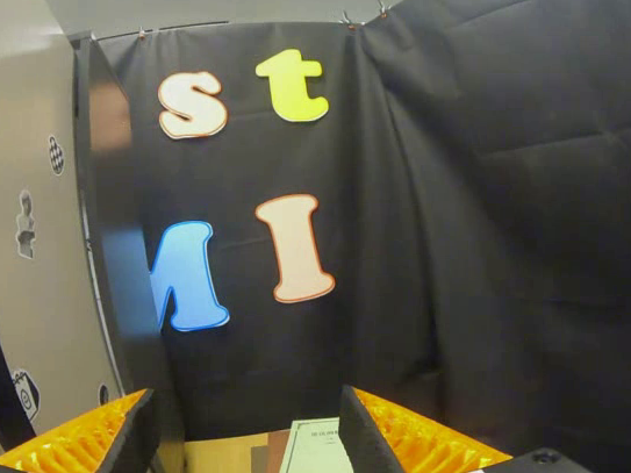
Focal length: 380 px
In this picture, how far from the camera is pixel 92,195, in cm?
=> 37.8 centimetres.
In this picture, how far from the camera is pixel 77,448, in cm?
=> 8.1 centimetres.
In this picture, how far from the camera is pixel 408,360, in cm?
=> 92.0 centimetres.
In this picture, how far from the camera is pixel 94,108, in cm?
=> 40.5 centimetres.
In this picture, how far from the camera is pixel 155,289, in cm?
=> 78.7 centimetres.
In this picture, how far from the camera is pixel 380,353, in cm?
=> 91.0 centimetres.
